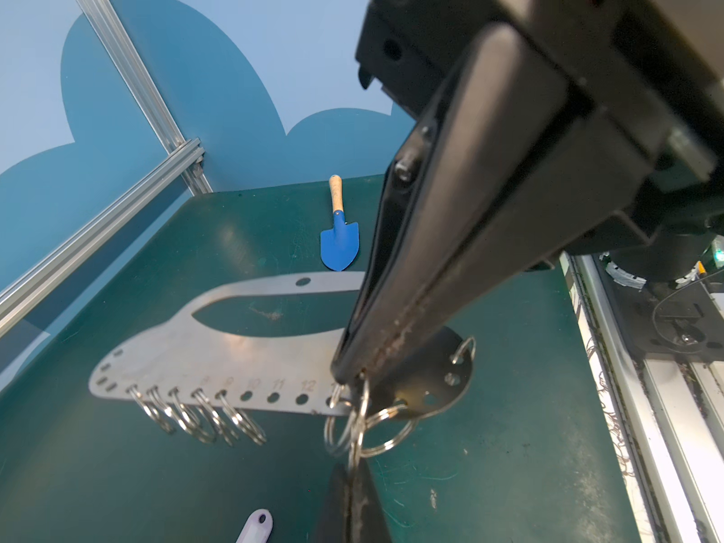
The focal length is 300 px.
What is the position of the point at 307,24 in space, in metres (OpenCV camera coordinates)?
(-0.087, -0.354, 0.507)

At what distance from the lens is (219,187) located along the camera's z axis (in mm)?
716

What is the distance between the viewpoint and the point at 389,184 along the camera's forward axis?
8.8 centimetres

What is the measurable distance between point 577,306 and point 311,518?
30.8cm

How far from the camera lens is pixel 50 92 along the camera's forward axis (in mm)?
464

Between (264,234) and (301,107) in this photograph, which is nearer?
(264,234)

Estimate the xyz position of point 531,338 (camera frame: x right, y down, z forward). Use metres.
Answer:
(0.163, 0.062, 0.299)

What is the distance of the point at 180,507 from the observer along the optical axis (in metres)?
0.242

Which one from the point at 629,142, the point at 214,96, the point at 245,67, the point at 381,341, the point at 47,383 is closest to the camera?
the point at 629,142

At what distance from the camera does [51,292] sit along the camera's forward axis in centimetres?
43.6

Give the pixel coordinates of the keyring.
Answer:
(236, 417)

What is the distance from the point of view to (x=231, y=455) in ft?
0.873

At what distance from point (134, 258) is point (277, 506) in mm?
530

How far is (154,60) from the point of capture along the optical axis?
22.57 inches

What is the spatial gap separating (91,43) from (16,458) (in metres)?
0.590

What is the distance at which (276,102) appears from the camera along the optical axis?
582 millimetres

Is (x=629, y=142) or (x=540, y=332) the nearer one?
(x=629, y=142)

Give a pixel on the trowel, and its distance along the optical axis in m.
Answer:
[339, 240], 0.453 m

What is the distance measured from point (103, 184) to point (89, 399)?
36.0cm
